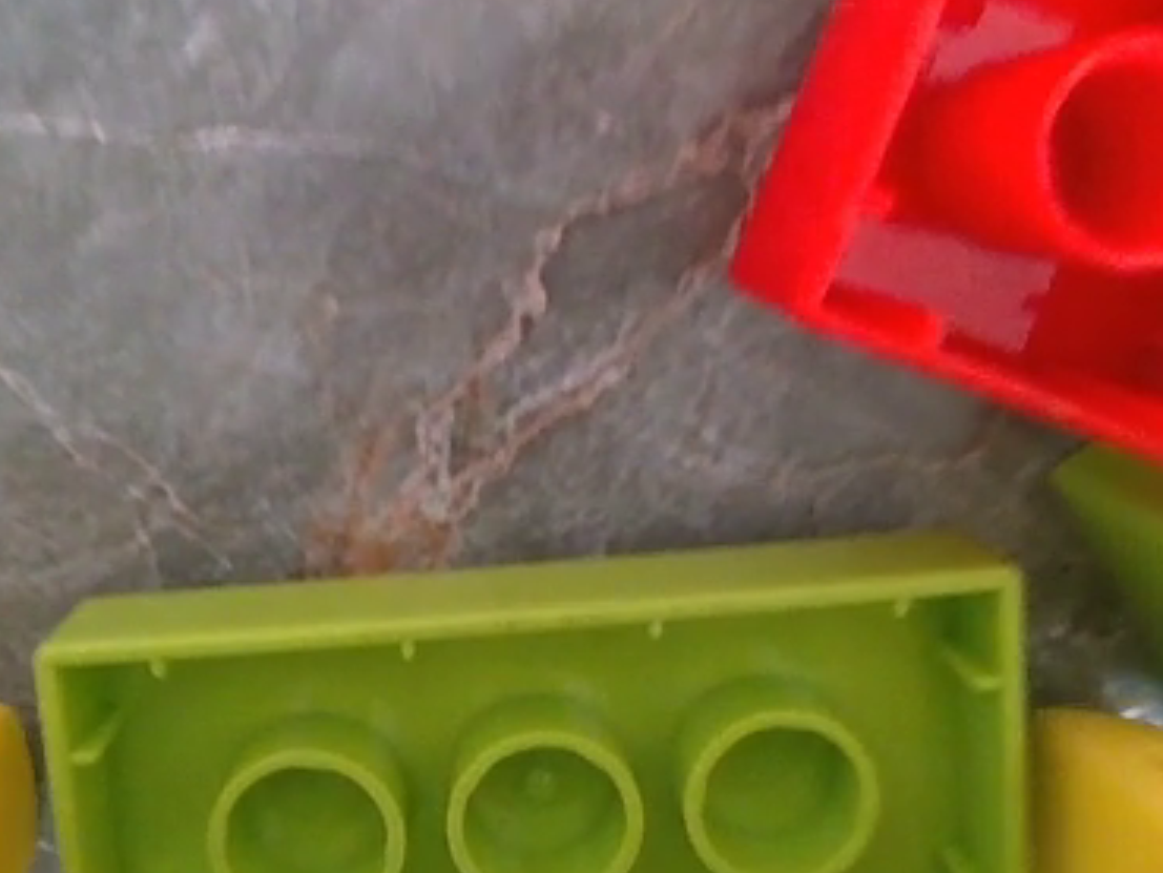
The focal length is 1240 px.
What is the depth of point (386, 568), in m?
0.093
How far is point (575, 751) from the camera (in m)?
0.085
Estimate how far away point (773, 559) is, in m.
0.086
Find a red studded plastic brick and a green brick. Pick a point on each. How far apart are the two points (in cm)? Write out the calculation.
Red studded plastic brick: pixel (1133, 111), depth ≈ 7.3 cm
Green brick: pixel (650, 798), depth ≈ 8.6 cm
Difference in the image plane ≈ 5.3 cm
Depth difference = 8.6 - 7.3 = 1.3 cm
Distance = √(difference in the image plane² + depth difference²) = √(5.3² + 1.3²) = 5.5 cm
